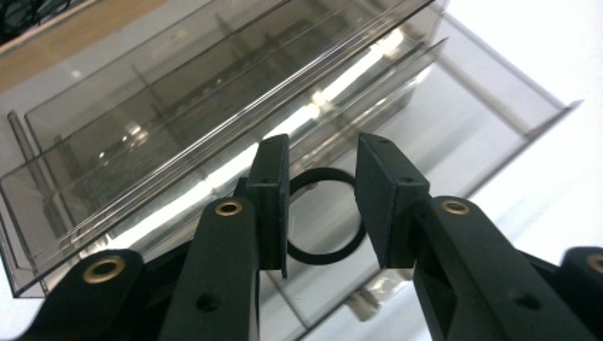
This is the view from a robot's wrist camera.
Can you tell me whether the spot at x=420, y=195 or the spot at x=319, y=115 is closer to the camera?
spot at x=420, y=195
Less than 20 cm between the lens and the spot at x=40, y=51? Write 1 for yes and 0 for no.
0
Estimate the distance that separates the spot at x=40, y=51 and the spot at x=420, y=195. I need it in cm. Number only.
40.9
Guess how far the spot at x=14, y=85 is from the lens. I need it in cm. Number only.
30.8
